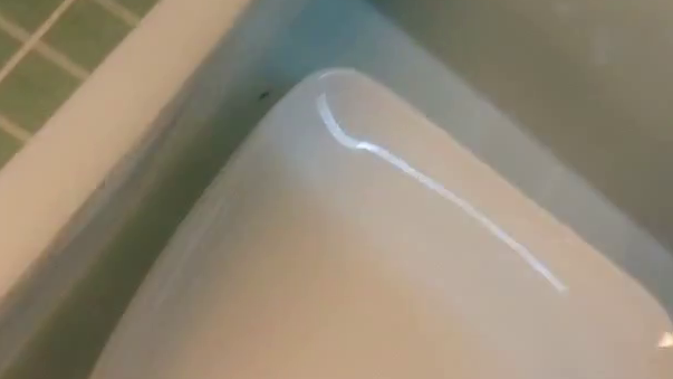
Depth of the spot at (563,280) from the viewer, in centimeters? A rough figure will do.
47 centimeters
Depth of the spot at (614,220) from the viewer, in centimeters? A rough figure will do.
52 centimeters
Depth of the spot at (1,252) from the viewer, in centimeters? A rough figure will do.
27 centimeters
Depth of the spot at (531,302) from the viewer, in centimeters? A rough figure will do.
46 centimeters
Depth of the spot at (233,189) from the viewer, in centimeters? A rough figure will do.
41 centimeters
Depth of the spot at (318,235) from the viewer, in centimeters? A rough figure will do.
42 centimeters
